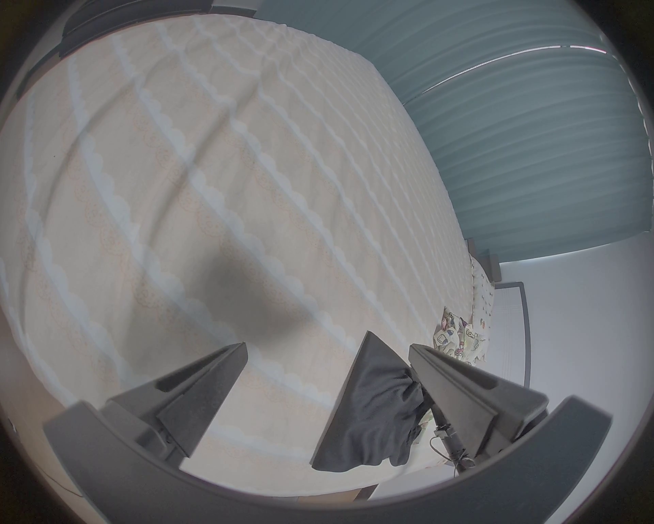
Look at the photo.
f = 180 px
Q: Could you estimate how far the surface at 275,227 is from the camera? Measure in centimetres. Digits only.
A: 17.6
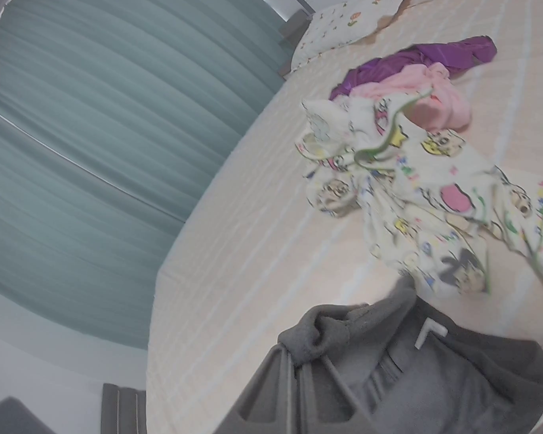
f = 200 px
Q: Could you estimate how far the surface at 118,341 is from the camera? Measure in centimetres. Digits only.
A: 165.8
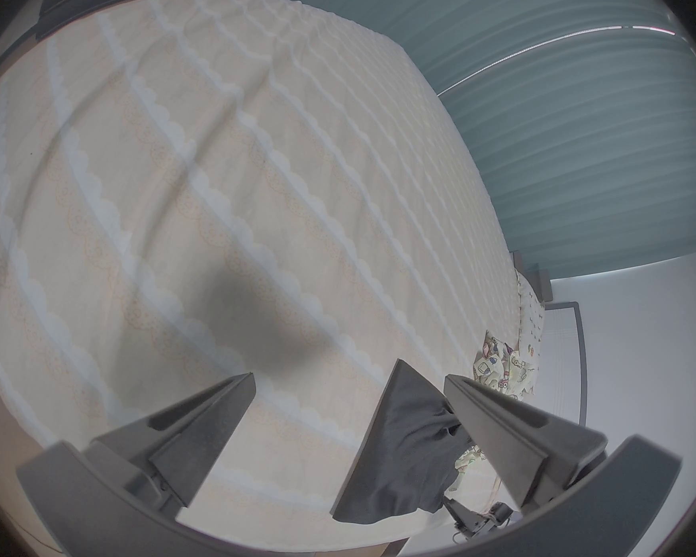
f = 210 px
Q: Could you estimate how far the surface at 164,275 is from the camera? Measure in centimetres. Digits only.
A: 10.9
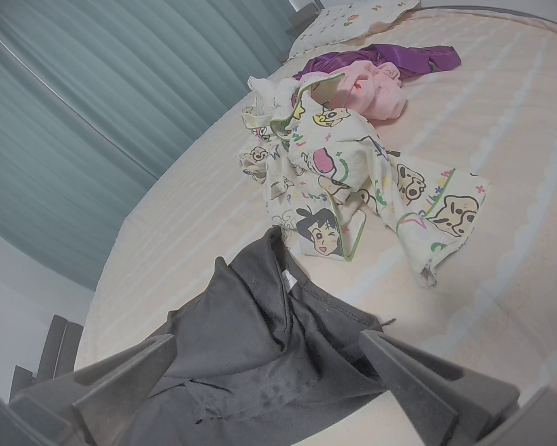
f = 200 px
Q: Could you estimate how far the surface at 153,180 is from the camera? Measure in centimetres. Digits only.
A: 144.5
